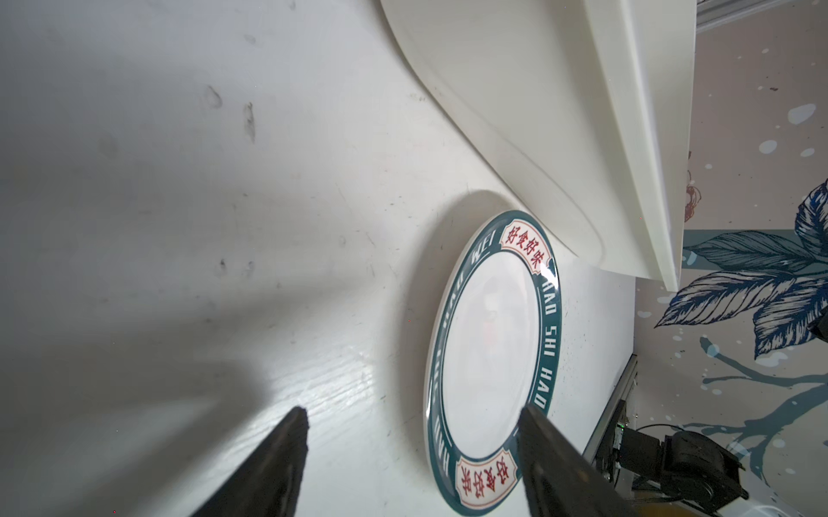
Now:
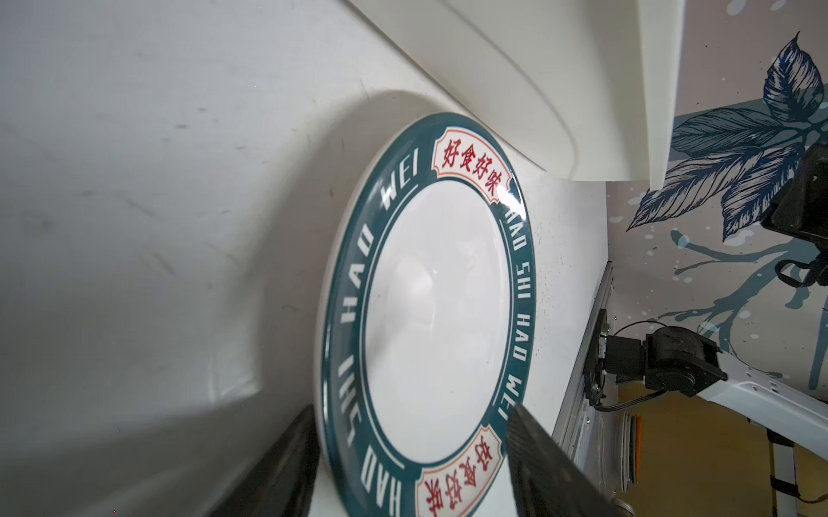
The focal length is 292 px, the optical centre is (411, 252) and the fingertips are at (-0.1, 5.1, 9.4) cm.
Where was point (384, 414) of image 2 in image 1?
[446, 401]
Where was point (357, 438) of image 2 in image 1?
[435, 404]
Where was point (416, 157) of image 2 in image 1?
[493, 234]
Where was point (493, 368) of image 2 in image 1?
[517, 405]
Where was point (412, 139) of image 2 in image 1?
[496, 224]
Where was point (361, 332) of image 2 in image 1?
[446, 338]
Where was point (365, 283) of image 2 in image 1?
[453, 306]
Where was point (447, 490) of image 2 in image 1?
[474, 482]
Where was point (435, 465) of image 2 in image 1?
[469, 459]
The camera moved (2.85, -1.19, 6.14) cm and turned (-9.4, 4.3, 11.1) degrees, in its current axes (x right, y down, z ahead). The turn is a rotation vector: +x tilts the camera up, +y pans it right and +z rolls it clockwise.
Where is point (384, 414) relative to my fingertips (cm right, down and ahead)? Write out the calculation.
Match in image 1: (446, 401)
Lens distortion: small
Corrected for the turn = (446, 401) rotated by (9.4, -4.3, -11.1) degrees = (444, 337)
Shift in y = 337 - 414 = -77 px
Pixels from centre = 337 - 252 = 85 px
Depth = (focal length * move down - pixels from centre * move ahead) / shift = (292 * (-1.19) - 85 * 6.14) / (-77) = (-347.48 - 521.9) / (-77) = -869.38 / (-77) = 11.3 cm
Right of the camera ~ -1.0 cm
Down from the camera ~ 5.9 cm
Offset = (right, down, depth) - fingertips = (-1.0, 5.9, 11.3) - (-0.1, 5.1, 9.4) = (-0.9, 0.8, 1.9) cm
Would closing now pinch that exact spot? maybe
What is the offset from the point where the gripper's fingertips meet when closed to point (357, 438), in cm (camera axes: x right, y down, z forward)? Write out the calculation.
Match in image 1: (435, 404)
Lens distortion: small
Corrected for the turn = (435, 404) rotated by (9.4, -4.3, -11.1) degrees = (435, 342)
Shift in y = 342 - 438 = -96 px
Pixels from centre = 342 - 252 = 90 px
Depth = (focal length * move down - pixels from centre * move ahead) / shift = (292 * (-1.19) - 90 * 6.14) / (-96) = (-347.48 - 552.6) / (-96) = -900.08 / (-96) = 9.4 cm
Right of the camera ~ -1.8 cm
Down from the camera ~ 5.6 cm
Offset = (right, down, depth) - fingertips = (-1.8, 5.6, 9.4) - (-0.1, 5.1, 9.4) = (-1.7, 0.5, 0.0) cm
Would closing now pinch that exact spot? yes
